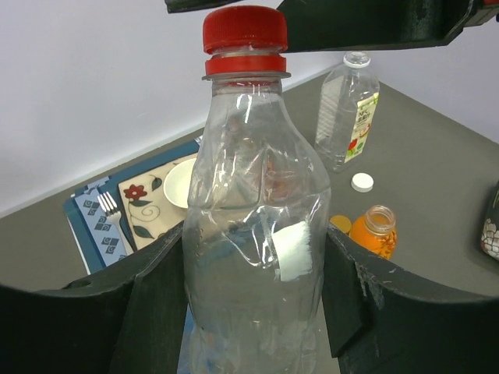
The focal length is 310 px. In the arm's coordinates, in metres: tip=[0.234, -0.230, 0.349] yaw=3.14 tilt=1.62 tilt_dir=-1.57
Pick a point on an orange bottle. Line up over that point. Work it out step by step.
Orange bottle: at (373, 231)
Spot straight below the gripper: (255, 226)
Error right in the picture: about 0.143 m
Error up in the picture: about 0.150 m
Picture right, in the arm's axes = (cos(yaw), sin(yaw)) = (cos(3.14), sin(3.14)) = (-1.000, 0.002)
Picture up, in the arm's axes = (-sin(yaw), cos(yaw)) = (-0.002, -1.000)
Move = error right * picture right + error up * picture up = 0.143 * (-1.000, 0.002) + 0.150 * (-0.002, -1.000) = (-0.143, -0.150) m
New position = tip + move = (0.234, -0.230) + (-0.143, -0.150) = (0.091, -0.380) m
Distance to move = sqrt((-0.143)^2 + (-0.150)^2) = 0.207 m
Already lined up (within 0.02 m)? 0.207 >= 0.02, so no
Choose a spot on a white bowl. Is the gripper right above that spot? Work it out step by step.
White bowl: at (175, 185)
Spot straight below the gripper: (255, 226)
Error right in the picture: about -0.163 m
Error up in the picture: about 0.284 m
Picture right, in the arm's axes = (cos(yaw), sin(yaw)) = (cos(3.14), sin(3.14)) = (-1.000, 0.002)
Picture up, in the arm's axes = (-sin(yaw), cos(yaw)) = (-0.002, -1.000)
Move = error right * picture right + error up * picture up = -0.163 * (-1.000, 0.002) + 0.284 * (-0.002, -1.000) = (0.162, -0.284) m
New position = tip + move = (0.234, -0.230) + (0.162, -0.284) = (0.396, -0.514) m
Distance to move = sqrt(0.162^2 + (-0.284)^2) = 0.327 m
Lined up (within 0.02 m)? 0.327 >= 0.02, so no
